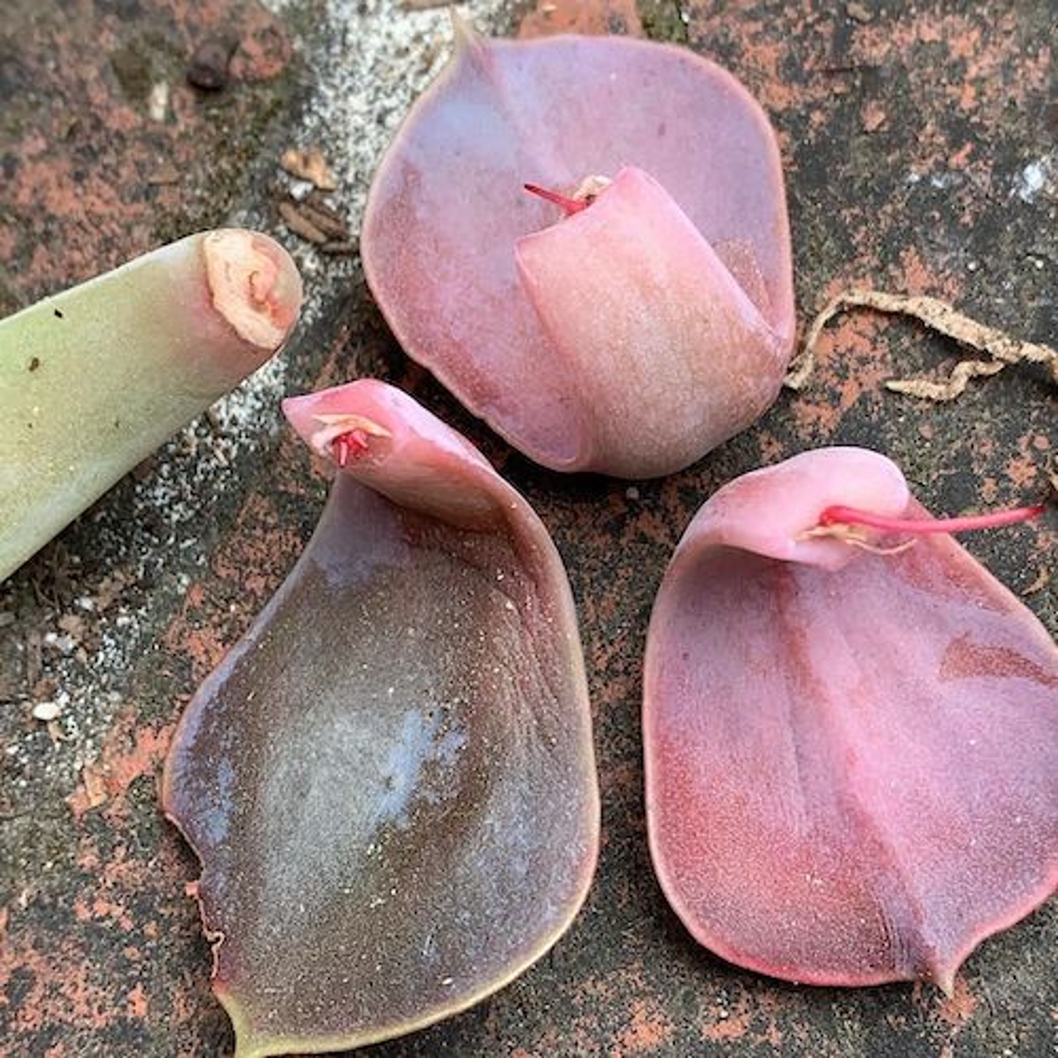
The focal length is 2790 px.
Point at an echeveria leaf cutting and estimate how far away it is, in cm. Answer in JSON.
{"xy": [587, 248], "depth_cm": 27.9}
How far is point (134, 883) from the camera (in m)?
0.296
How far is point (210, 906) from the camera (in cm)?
29.0
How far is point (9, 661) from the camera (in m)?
0.301
